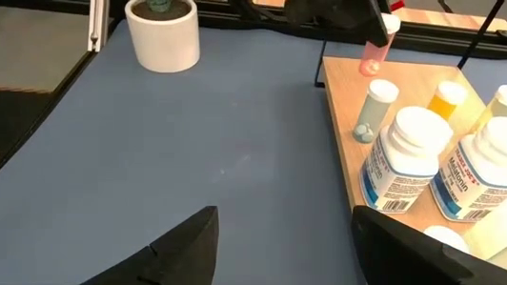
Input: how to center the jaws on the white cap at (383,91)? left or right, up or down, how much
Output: right by 9.7 cm / up by 2.4 cm
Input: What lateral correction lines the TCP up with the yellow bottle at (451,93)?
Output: right by 16.2 cm
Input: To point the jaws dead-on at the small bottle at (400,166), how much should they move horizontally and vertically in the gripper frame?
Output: right by 8.8 cm / down by 2.1 cm
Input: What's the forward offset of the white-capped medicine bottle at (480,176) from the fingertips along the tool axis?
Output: 11.7 cm
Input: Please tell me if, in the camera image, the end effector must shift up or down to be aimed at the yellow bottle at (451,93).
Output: up
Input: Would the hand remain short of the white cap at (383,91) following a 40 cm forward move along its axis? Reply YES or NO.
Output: NO
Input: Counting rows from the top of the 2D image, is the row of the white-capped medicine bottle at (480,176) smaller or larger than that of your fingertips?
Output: smaller
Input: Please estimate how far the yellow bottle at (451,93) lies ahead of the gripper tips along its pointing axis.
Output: 19.4 cm
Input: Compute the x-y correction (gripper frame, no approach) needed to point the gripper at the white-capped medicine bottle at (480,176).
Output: right by 15.1 cm / down by 3.0 cm
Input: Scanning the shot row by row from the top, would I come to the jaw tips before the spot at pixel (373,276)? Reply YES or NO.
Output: YES
